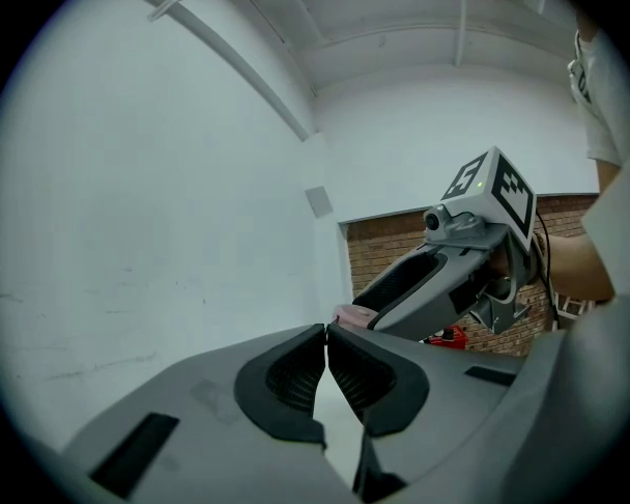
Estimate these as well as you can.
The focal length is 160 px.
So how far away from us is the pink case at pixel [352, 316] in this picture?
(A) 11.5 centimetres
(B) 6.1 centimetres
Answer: (A)
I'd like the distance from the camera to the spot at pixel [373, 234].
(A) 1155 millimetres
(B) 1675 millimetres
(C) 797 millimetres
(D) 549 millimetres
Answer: (A)
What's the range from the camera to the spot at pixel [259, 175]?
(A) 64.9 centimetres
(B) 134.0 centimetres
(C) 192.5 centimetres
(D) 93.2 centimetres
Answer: (A)
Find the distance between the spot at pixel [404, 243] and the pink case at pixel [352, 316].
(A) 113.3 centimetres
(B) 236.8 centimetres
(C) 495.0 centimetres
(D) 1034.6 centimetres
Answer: (A)
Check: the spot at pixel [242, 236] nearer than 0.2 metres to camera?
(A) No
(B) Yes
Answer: (A)
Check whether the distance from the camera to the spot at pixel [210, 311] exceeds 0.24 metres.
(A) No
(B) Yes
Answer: (B)
